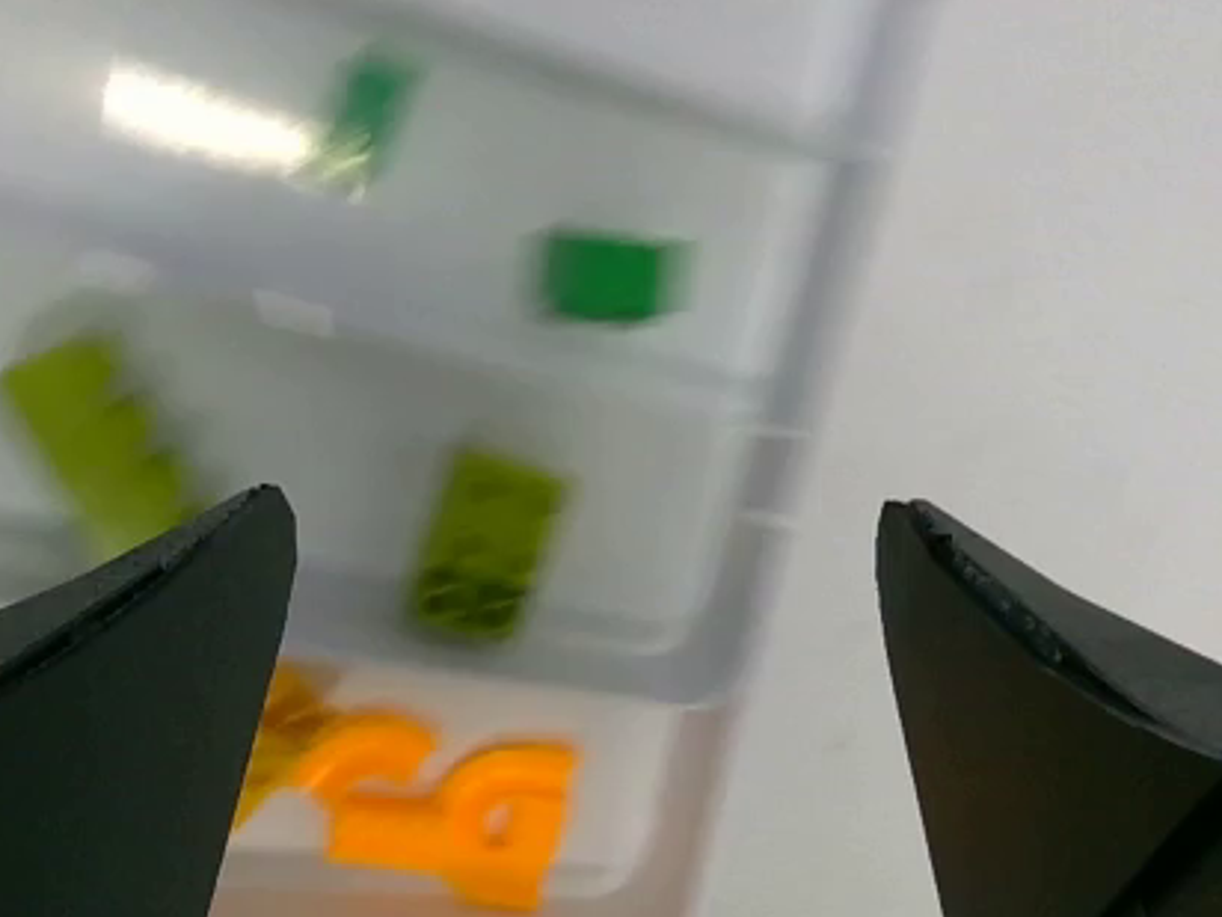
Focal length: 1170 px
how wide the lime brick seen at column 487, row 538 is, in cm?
3.2
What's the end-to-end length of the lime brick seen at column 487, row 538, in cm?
5.1
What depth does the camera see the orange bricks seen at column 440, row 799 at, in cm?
33.1
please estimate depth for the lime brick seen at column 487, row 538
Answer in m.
0.307
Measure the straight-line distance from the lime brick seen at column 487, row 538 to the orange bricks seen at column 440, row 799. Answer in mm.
84
